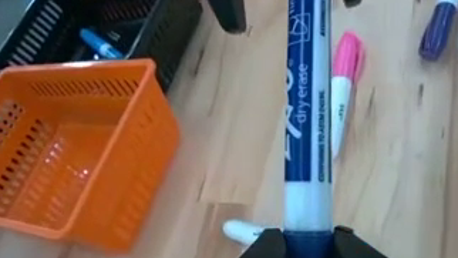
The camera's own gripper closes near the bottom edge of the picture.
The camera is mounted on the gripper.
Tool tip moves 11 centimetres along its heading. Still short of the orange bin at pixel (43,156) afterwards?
Yes.
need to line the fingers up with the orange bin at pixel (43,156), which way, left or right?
left
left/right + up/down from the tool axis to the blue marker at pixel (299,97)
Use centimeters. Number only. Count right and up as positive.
(-0.3, +3.6)
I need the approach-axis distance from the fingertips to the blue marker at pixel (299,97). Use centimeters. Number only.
0.5
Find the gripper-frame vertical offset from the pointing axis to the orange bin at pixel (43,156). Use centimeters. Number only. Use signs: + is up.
-5.3
